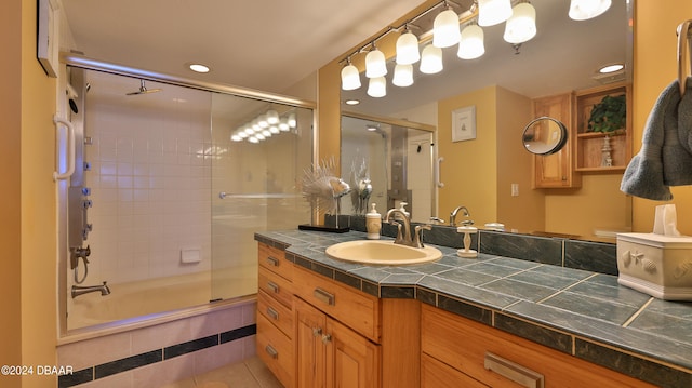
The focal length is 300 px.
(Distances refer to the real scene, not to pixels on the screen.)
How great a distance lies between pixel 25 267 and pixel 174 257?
6.19ft

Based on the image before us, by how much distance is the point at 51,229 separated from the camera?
1.40m

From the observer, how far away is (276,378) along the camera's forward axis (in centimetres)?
176

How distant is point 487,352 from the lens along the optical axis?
688mm

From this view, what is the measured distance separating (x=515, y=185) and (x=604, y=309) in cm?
68

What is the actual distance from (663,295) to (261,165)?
2.84 m

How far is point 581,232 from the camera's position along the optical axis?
1.07 meters

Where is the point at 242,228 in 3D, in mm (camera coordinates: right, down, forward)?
(-997, 334, 2893)

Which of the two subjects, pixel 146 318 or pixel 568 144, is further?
pixel 146 318

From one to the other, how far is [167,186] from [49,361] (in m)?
1.70

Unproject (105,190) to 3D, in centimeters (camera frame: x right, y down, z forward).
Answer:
(-203, -3, 253)

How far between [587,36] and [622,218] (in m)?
0.65

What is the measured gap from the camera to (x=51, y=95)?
136 centimetres

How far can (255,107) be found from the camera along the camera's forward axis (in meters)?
2.51

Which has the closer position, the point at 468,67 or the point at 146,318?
the point at 468,67

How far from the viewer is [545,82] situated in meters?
1.17

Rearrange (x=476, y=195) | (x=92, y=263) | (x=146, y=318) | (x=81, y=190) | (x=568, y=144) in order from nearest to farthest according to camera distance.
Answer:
(x=568, y=144), (x=476, y=195), (x=146, y=318), (x=81, y=190), (x=92, y=263)

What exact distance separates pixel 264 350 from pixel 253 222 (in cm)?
141

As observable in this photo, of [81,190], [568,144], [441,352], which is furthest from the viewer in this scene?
[81,190]

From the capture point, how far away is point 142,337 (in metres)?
1.67

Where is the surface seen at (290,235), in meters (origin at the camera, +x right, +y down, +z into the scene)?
(-0.34, 0.25, 1.82)

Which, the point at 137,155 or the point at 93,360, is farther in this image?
the point at 137,155

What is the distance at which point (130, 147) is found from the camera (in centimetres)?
262
